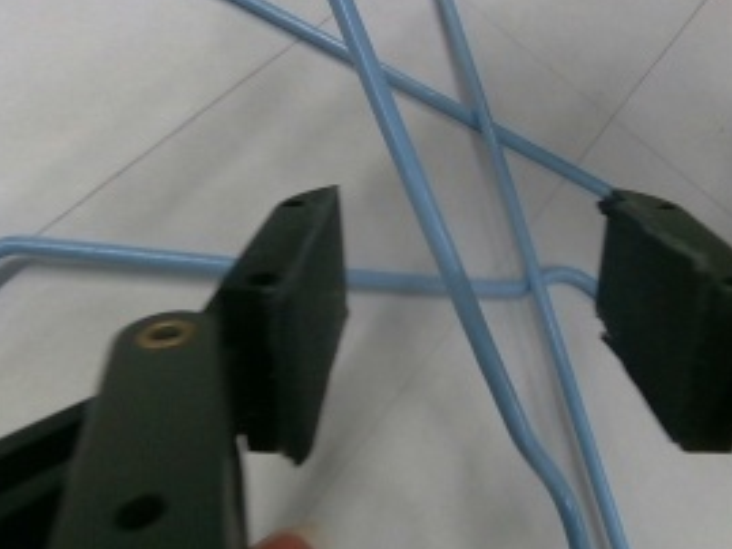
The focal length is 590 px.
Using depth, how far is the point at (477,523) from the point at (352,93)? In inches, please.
5.0
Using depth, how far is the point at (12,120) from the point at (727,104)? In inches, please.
9.3
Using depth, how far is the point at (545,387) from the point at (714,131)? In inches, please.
5.0
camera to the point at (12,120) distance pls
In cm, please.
15.9
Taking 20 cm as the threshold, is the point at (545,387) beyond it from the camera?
No.
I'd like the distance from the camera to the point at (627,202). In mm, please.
102
